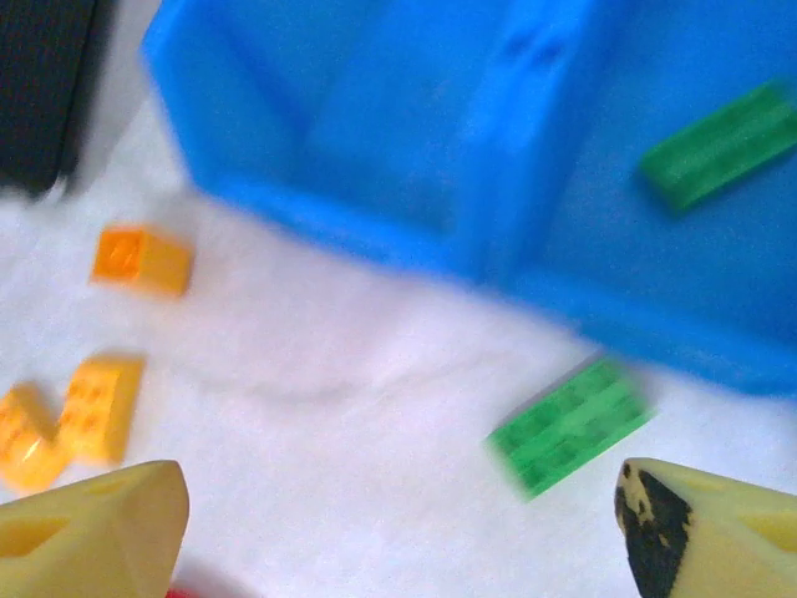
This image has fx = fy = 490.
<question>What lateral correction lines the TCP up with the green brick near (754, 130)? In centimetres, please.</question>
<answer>right by 15.6</answer>
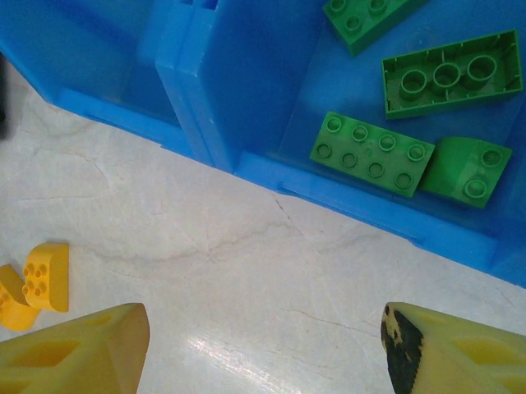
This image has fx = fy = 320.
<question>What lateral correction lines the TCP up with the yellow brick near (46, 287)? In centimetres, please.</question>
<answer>left by 19.1</answer>
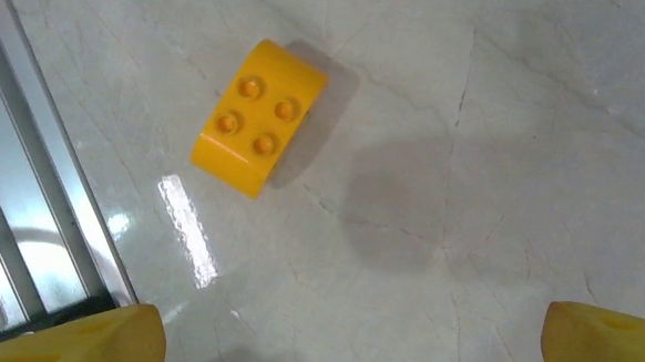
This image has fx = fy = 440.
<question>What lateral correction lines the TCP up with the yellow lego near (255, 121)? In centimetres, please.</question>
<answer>left by 3.7</answer>
